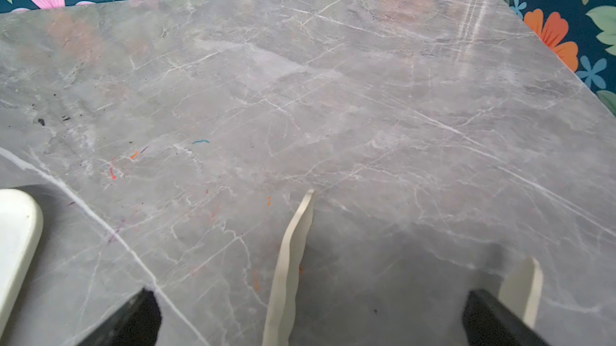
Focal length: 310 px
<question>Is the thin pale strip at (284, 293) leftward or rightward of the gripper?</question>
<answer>I'm going with left.</answer>
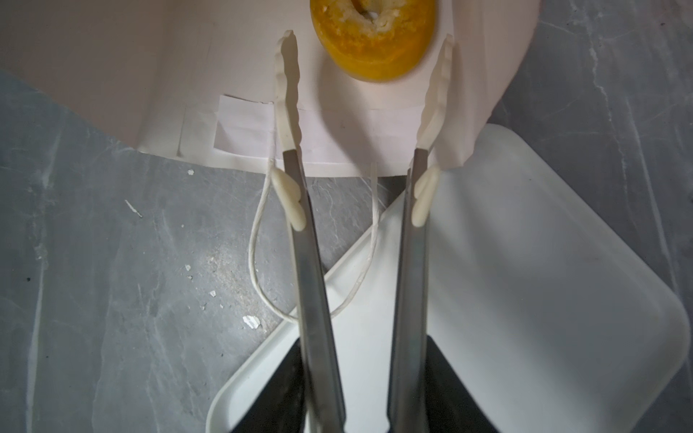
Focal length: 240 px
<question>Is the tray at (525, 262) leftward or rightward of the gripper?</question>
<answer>I'm going with right.</answer>
